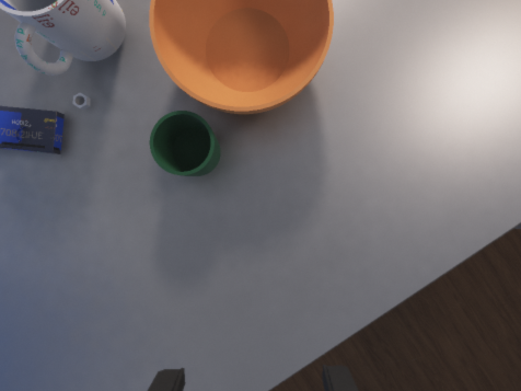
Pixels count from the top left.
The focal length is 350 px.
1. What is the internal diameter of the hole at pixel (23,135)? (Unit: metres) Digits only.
0.015
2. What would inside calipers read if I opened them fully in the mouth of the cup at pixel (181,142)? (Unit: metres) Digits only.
0.047
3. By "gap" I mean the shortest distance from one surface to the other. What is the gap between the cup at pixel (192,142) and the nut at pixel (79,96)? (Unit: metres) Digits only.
0.088
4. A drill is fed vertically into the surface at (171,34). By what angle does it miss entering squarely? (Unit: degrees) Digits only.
66
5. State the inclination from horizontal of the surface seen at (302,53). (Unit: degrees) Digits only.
49
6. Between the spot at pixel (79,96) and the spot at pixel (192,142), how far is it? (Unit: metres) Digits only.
0.117
